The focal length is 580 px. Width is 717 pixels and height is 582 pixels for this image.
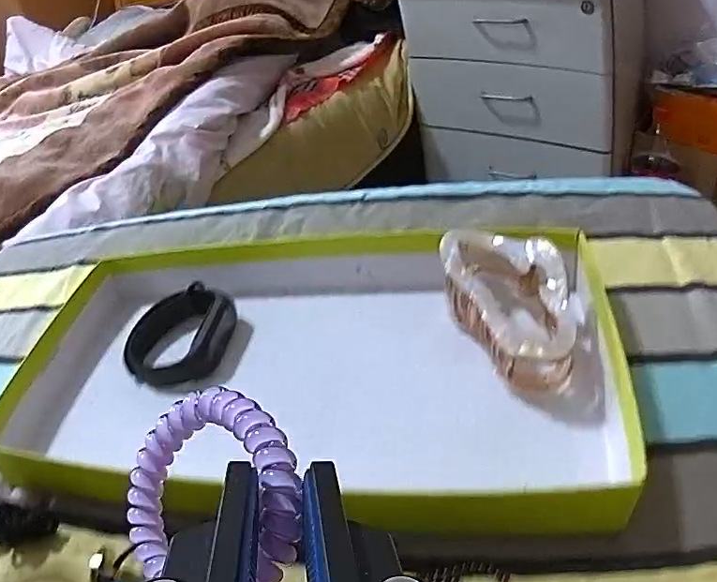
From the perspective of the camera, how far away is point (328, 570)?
0.081 m

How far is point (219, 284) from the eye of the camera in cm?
32.8

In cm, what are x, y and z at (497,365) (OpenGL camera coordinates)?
(6.2, -3.2, -25.1)

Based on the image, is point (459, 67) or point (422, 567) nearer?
point (422, 567)

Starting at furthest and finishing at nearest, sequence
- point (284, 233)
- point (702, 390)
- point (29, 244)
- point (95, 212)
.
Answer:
1. point (95, 212)
2. point (29, 244)
3. point (284, 233)
4. point (702, 390)

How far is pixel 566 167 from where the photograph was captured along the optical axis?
98.0 centimetres

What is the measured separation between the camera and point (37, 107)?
121.1 centimetres

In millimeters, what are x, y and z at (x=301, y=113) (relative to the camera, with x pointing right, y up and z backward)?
(-89, 297, -934)

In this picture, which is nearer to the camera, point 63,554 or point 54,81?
point 63,554

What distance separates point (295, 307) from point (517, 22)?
2.565 feet

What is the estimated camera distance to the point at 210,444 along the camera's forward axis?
0.242 m

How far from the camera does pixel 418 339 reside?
27.9cm

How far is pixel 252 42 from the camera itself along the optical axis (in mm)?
899

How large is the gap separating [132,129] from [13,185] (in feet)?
0.694

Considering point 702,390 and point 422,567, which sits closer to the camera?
point 422,567

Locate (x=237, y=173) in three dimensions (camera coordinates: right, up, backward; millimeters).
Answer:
(-177, 177, -839)

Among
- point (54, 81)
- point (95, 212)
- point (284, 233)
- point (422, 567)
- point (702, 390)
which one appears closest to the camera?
point (422, 567)

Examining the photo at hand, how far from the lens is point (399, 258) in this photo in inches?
12.00

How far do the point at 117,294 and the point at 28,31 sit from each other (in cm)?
192.3

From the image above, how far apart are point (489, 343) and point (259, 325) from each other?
12.3cm

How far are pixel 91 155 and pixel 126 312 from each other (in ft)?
1.883

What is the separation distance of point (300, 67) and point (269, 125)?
7.45 inches

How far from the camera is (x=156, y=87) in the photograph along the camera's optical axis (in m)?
0.904
